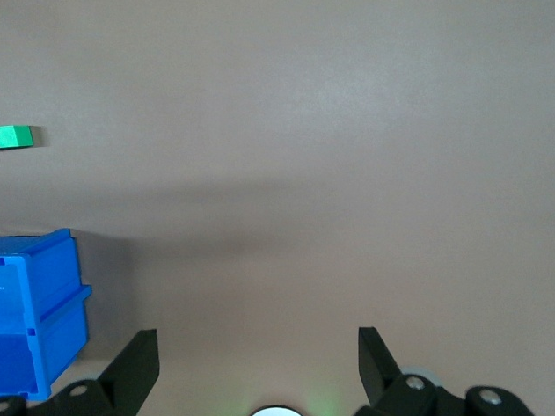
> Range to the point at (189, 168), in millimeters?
The point at (189, 168) sits about 606 mm away.
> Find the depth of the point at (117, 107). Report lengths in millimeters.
Roughly 591 mm.
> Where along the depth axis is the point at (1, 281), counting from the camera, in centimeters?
Approximately 64.8 cm.
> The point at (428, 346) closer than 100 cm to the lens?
Yes.
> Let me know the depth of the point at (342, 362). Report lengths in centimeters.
About 67.1 cm from the camera.
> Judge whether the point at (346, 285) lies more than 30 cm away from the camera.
Yes.
